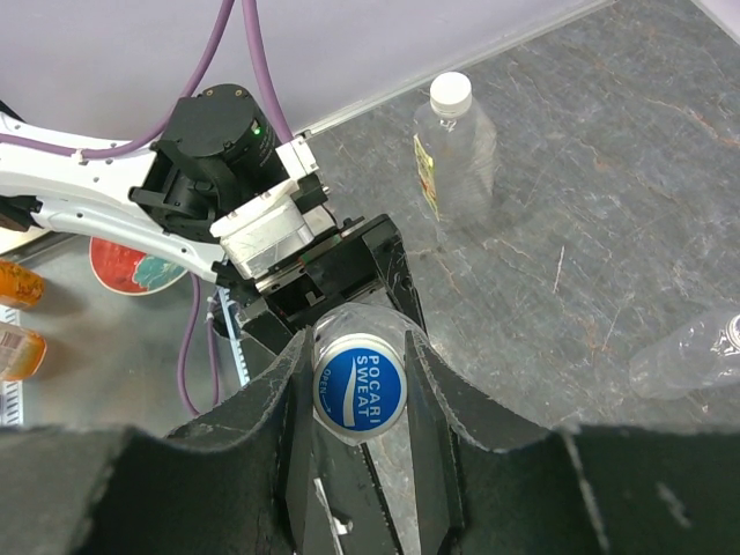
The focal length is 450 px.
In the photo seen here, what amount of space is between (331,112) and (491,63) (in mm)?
287

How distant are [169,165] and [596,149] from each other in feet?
1.840

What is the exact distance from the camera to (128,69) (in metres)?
0.622

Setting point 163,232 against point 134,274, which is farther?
point 134,274

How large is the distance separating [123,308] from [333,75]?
1.657 feet

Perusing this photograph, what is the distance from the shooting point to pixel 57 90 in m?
0.612

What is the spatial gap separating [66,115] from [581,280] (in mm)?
749

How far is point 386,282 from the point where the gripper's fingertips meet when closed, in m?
0.145

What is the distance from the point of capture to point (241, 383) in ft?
2.015

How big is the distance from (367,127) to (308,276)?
0.499m

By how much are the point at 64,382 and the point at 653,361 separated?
0.775m

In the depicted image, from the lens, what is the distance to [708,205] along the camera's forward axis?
574 millimetres

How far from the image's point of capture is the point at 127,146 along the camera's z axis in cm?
36.9

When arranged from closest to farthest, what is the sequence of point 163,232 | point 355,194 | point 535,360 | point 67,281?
1. point 163,232
2. point 535,360
3. point 355,194
4. point 67,281

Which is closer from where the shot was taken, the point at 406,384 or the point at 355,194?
the point at 406,384

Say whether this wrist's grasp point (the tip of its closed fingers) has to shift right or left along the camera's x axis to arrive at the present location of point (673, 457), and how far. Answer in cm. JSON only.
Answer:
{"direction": "right", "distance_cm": 2.4}

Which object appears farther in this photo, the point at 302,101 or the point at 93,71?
the point at 302,101

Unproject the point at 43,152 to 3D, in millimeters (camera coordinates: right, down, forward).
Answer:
(-274, -107, 377)

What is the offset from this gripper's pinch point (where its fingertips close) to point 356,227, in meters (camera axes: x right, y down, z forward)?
(-0.005, -0.053, 0.136)

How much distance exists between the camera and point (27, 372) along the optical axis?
0.668 meters

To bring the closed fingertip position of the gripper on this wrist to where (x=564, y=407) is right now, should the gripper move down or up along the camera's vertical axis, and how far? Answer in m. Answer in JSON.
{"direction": "down", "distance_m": 0.130}

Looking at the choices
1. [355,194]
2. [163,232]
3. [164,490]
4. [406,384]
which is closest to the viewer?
[164,490]

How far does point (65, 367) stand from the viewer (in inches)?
26.78

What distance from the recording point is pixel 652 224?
22.82 inches

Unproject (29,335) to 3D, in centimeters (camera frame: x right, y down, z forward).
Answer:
(-50.4, 8.6, 66.5)

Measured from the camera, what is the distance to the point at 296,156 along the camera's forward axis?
0.743 ft

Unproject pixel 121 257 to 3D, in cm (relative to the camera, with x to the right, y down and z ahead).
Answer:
(-38.8, -3.3, 70.8)
